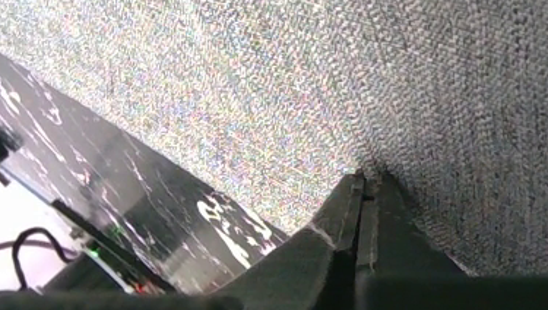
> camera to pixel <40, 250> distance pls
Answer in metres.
0.806 m
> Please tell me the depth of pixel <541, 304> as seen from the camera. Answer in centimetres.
3.2 cm
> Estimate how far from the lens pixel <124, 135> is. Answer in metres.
0.292 m
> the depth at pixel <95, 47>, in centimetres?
21.9 cm
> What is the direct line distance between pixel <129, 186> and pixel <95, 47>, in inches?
6.4 in
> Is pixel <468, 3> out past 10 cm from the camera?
no
